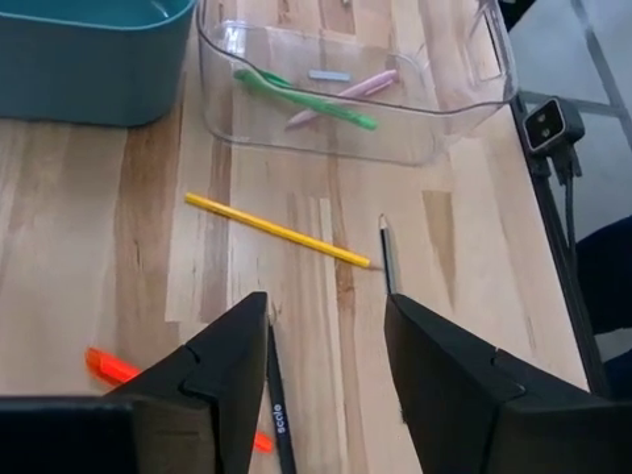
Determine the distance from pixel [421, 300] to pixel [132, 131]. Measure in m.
Approximately 0.285 m.
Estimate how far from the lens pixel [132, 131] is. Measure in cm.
Approximately 35.1 cm.
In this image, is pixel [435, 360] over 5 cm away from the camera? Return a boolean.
true
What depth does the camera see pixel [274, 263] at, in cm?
Depth: 34.3 cm.
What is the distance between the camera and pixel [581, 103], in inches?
Approximately 78.1 in.
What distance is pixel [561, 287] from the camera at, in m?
Somewhere near 0.423 m.
